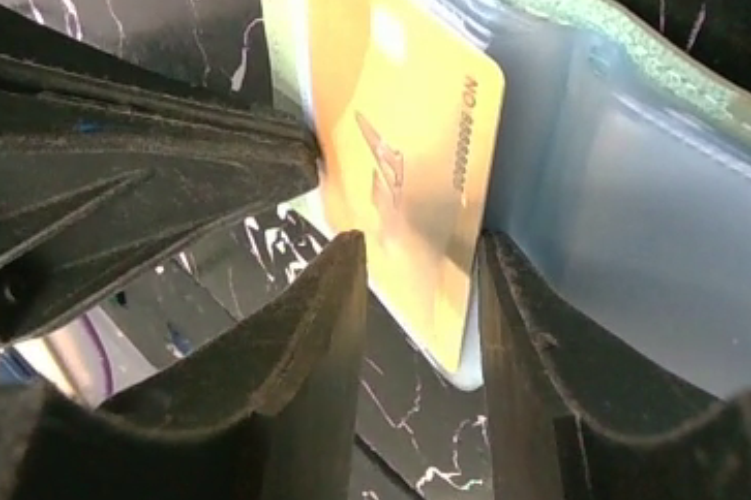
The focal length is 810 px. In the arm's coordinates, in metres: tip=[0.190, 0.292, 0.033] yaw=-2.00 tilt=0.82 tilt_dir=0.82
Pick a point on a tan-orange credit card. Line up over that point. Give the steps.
Tan-orange credit card: pixel (402, 94)
Spot straight below the gripper: (450, 232)
Error right in the image ≈ -0.013 m
Error up in the image ≈ 0.025 m
Image right, in the arm's axes = (cos(yaw), sin(yaw)) = (cos(-2.00), sin(-2.00)) = (-0.416, -0.909)
Image up, in the arm's axes = (-sin(yaw), cos(yaw)) = (0.909, -0.416)
Move = error right · image right + error up · image up = -0.013 · (-0.416, -0.909) + 0.025 · (0.909, -0.416) = (0.028, 0.001) m
New position = tip + move = (0.190, 0.292) + (0.028, 0.001) = (0.218, 0.293) m
Distance to move = √(0.028² + 0.001²) = 0.028 m
Lined up before the move (within 0.02 m)? 0.028 ≥ 0.02, so no
